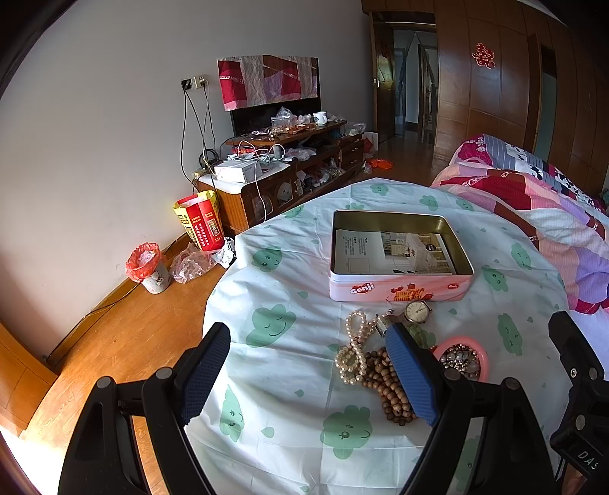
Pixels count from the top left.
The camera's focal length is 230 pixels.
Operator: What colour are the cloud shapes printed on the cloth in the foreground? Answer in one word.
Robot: Green
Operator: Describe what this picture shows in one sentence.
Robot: A robot or hand-held gripper's view of a bedroom shows an open tin, beaded strands and watches on a patterned cloth, with a cluttered TV cabinet and a small bin by the wall behind.
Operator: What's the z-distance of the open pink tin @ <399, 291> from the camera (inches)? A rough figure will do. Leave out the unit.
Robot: 11
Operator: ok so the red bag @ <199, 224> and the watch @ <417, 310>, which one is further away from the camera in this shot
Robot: red bag
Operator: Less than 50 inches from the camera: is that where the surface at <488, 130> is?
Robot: No
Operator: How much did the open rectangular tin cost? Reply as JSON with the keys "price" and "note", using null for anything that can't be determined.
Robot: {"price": null, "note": "The photo doesn't show what the tin cost."}
